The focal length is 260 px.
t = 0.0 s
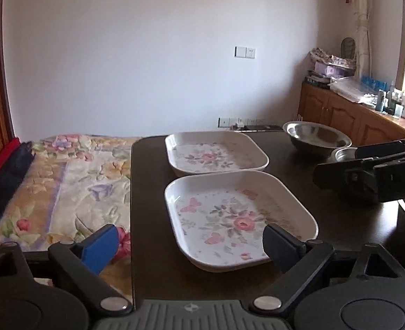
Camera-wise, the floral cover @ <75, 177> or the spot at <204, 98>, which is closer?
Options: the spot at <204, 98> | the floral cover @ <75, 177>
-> the floral cover @ <75, 177>
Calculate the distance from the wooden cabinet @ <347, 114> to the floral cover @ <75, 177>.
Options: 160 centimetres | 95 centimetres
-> 160 centimetres
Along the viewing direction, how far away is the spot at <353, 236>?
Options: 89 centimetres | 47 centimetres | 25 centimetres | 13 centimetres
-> 25 centimetres
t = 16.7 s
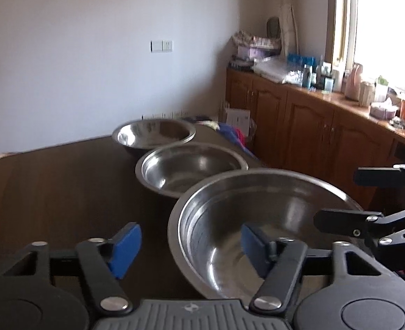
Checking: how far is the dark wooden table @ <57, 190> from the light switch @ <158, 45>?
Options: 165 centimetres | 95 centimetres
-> 165 centimetres
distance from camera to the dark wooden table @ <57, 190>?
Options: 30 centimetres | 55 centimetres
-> 30 centimetres
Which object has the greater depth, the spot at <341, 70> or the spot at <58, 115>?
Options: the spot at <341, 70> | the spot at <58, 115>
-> the spot at <58, 115>
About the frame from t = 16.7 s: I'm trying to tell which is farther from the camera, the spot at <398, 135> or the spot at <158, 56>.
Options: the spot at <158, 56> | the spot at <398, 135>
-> the spot at <158, 56>
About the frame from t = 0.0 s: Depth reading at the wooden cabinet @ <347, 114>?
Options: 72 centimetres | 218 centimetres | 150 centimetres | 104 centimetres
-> 150 centimetres
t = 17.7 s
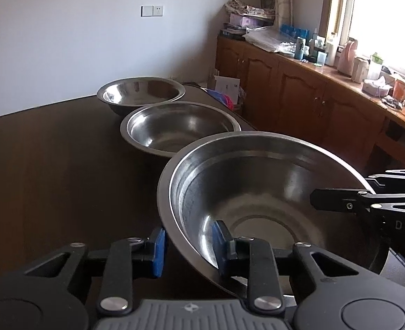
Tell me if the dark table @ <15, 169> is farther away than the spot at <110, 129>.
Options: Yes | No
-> No
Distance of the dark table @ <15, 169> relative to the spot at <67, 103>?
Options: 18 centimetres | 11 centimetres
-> 18 centimetres
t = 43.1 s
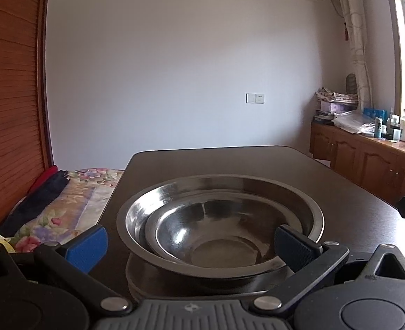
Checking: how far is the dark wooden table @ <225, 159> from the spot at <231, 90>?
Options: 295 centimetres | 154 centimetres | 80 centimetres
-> 154 centimetres
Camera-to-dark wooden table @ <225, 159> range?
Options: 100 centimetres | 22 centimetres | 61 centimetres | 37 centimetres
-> 61 centimetres
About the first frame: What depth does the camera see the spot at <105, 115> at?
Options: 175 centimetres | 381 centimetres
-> 175 centimetres
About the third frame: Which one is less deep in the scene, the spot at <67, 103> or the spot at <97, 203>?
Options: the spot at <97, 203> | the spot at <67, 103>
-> the spot at <97, 203>
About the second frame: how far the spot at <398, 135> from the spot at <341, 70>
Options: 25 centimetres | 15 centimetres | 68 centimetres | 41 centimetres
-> 68 centimetres
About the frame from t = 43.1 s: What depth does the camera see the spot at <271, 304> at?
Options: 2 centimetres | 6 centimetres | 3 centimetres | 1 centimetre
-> 6 centimetres
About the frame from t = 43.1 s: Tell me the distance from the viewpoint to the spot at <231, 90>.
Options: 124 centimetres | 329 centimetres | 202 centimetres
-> 202 centimetres
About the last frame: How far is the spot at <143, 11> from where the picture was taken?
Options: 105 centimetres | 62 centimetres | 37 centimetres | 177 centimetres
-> 177 centimetres
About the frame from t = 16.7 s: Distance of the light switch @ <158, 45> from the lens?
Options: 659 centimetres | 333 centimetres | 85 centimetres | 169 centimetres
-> 169 centimetres
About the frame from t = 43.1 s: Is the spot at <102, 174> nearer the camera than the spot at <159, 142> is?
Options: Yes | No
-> Yes
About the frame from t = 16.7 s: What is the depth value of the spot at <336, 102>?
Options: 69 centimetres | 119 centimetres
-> 119 centimetres
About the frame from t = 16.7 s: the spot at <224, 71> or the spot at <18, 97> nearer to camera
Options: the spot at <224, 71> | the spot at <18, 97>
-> the spot at <18, 97>
